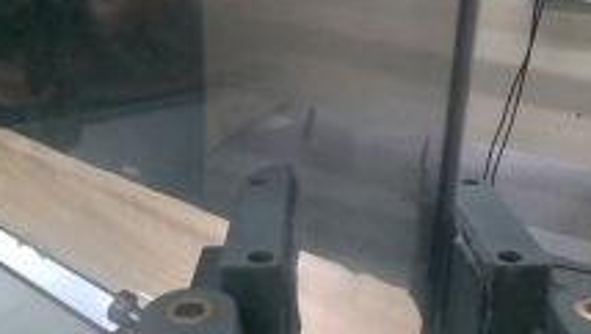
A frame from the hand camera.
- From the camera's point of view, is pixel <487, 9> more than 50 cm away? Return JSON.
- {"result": true}
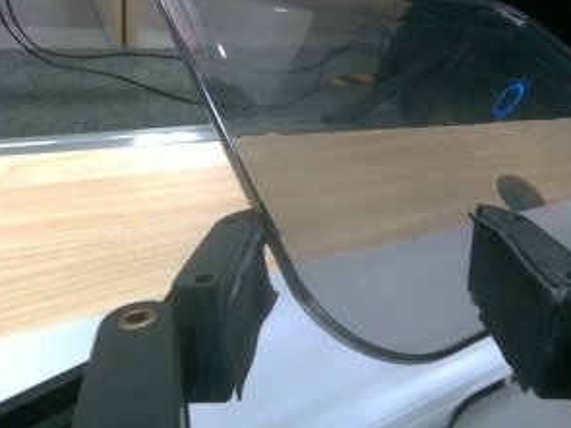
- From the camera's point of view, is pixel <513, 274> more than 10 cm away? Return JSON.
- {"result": false}
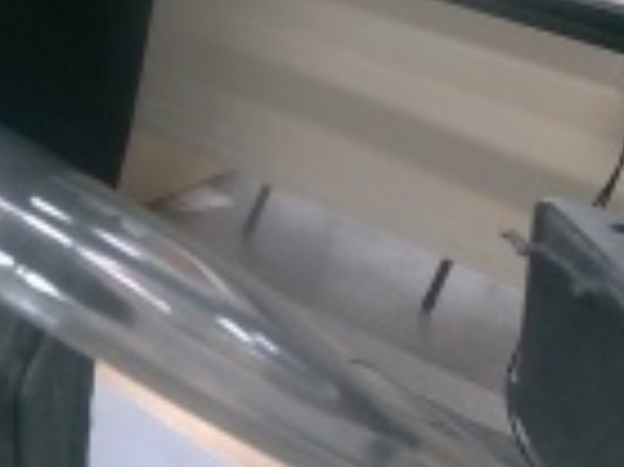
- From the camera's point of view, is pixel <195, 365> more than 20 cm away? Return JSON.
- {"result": false}
